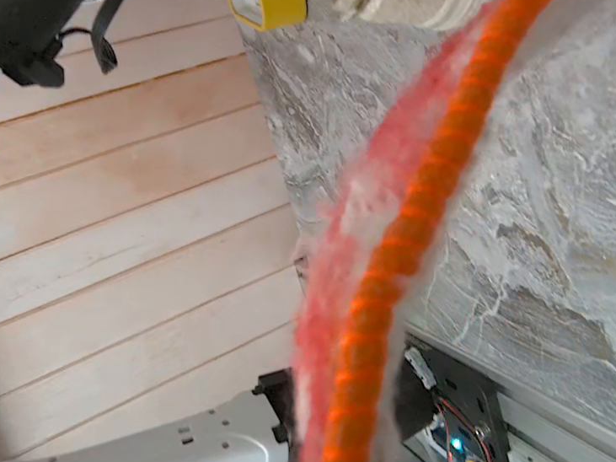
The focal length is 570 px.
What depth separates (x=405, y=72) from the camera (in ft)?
1.220

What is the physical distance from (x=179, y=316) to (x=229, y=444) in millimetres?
365

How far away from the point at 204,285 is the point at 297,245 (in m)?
0.132

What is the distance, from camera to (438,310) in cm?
46.1

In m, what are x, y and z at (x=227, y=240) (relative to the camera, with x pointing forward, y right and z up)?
(0.761, -0.105, -0.006)

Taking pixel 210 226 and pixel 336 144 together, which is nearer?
pixel 336 144

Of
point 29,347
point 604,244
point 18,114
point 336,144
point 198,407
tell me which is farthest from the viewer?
point 198,407

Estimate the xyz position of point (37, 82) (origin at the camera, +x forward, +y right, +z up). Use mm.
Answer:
(291, -139, 73)

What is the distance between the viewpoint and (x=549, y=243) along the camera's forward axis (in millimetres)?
306

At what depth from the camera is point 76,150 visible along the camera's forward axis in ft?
2.216

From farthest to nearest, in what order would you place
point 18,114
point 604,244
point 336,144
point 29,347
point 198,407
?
point 198,407
point 29,347
point 18,114
point 336,144
point 604,244

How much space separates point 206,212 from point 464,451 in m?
0.416

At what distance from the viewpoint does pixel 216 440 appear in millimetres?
409

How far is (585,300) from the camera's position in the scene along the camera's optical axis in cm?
29.7

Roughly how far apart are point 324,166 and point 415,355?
0.193 meters

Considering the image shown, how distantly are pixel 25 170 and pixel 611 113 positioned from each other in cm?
62.1

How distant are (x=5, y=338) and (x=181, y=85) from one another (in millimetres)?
337

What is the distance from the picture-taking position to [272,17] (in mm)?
467

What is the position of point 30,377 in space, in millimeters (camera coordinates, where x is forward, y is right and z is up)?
(699, -318, -151)

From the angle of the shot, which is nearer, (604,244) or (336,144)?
(604,244)

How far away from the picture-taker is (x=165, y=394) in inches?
30.00

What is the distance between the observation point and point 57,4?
0.889 feet

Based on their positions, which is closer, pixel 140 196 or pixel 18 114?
pixel 18 114
